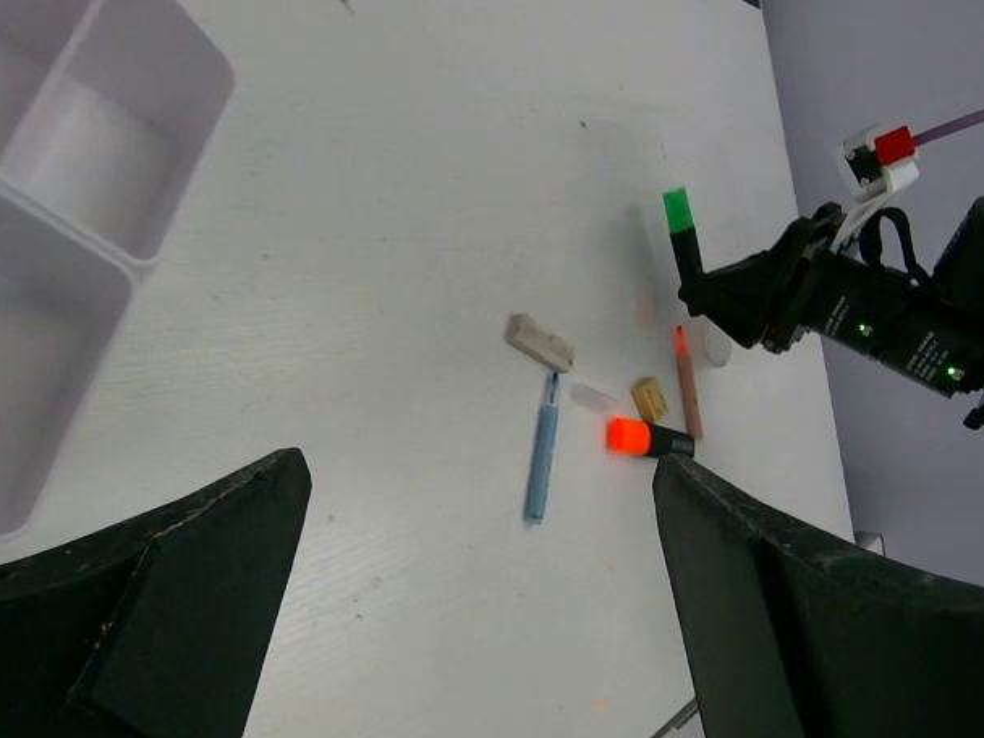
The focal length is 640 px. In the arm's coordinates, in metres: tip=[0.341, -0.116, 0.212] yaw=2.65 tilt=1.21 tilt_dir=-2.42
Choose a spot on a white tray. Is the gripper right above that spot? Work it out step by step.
White tray: at (112, 88)
Where the gripper would land: (208, 487)
Offset right in the picture ≈ -0.061 m
Offset up in the picture ≈ 0.164 m
Picture right, in the arm's axes = (cos(yaw), sin(yaw)) = (cos(2.65), sin(2.65)) = (-0.882, 0.472)
Picture up, in the arm's axes = (-sin(yaw), cos(yaw)) = (-0.472, -0.882)
Move = offset right · picture right + offset up · picture up = -0.061 · (-0.882, 0.472) + 0.164 · (-0.472, -0.882) = (-0.024, -0.173) m
Goal = tip + move = (0.341, -0.116) + (-0.024, -0.173) = (0.317, -0.289) m
Distance to move = √((-0.024)² + (-0.173)²) = 0.175 m
Lined up (within 0.02 m)? 0.175 ≥ 0.02, so no
